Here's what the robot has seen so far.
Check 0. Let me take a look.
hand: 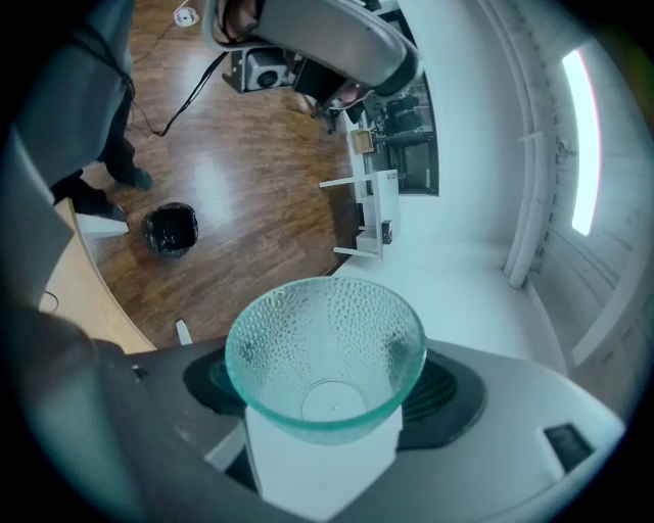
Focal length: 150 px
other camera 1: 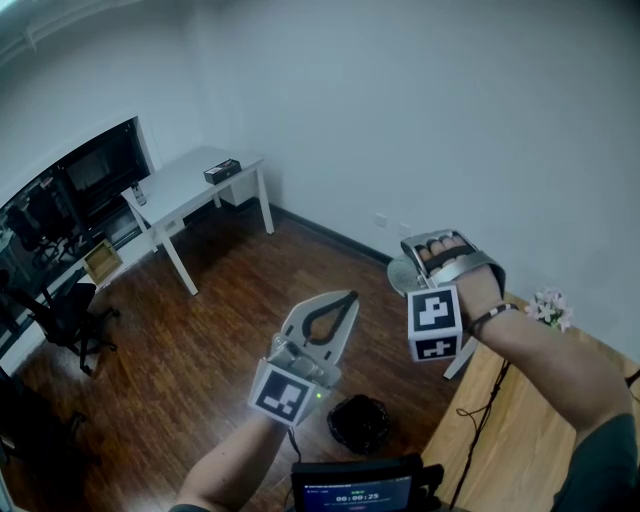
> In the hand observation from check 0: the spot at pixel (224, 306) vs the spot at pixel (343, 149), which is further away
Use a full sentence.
Ranking the spot at pixel (224, 306) and the spot at pixel (343, 149) by depth, the farther comes out as the spot at pixel (343, 149).
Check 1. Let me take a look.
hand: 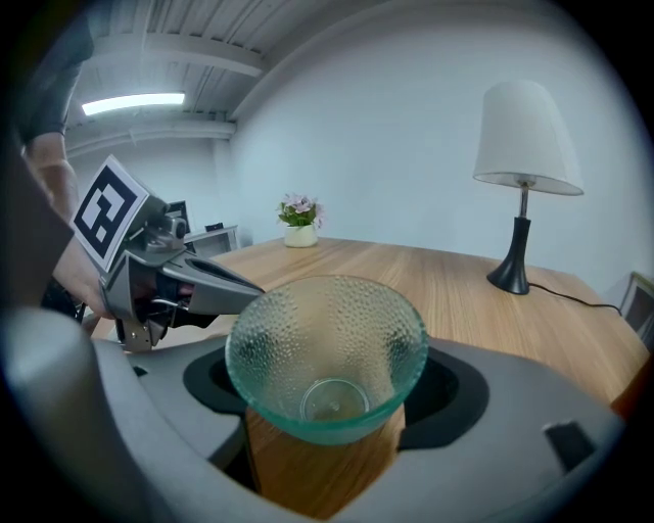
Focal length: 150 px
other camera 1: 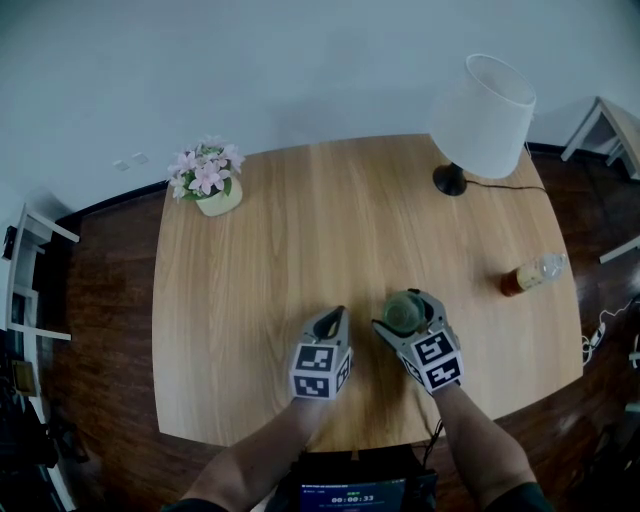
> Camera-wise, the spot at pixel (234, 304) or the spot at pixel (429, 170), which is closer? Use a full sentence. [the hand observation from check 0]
Between the spot at pixel (234, 304) and the spot at pixel (429, 170), the one more in the foreground is the spot at pixel (234, 304).
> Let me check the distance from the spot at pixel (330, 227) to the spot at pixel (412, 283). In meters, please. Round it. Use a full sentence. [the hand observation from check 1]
The distance from the spot at pixel (330, 227) to the spot at pixel (412, 283) is 1.1 meters.
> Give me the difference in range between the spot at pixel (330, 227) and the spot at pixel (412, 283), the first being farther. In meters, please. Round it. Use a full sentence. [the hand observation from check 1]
From the camera, the spot at pixel (330, 227) is more distant than the spot at pixel (412, 283) by 1.0 meters.
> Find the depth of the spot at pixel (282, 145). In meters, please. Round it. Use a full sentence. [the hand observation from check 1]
By my estimate, the spot at pixel (282, 145) is 1.3 meters from the camera.
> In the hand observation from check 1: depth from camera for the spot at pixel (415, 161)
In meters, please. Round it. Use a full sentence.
The camera sees the spot at pixel (415, 161) at a depth of 0.7 meters.
